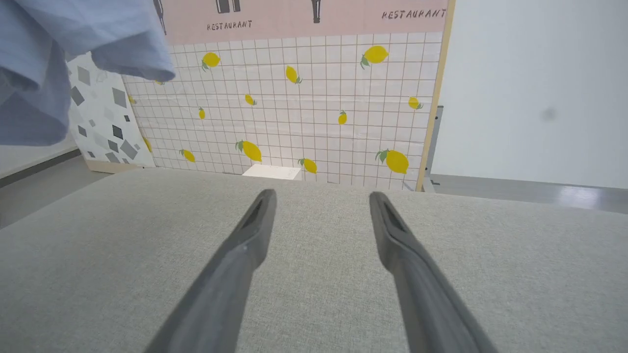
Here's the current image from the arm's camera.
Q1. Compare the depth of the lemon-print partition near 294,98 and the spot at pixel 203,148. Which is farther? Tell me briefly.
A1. Looks like the spot at pixel 203,148.

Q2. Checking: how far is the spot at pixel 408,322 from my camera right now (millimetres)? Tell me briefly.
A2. Roughly 68mm.

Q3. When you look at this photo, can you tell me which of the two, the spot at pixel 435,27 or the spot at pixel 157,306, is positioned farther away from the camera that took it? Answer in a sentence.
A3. My answer is the spot at pixel 435,27.

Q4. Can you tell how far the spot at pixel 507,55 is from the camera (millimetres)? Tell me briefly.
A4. Around 799mm.

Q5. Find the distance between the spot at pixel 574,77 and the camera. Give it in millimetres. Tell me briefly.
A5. Roughly 770mm from the viewpoint.

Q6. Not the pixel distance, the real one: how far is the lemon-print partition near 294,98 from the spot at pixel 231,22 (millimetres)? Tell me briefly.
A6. Just about 332mm.

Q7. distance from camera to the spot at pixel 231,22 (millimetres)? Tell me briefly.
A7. Approximately 821mm.

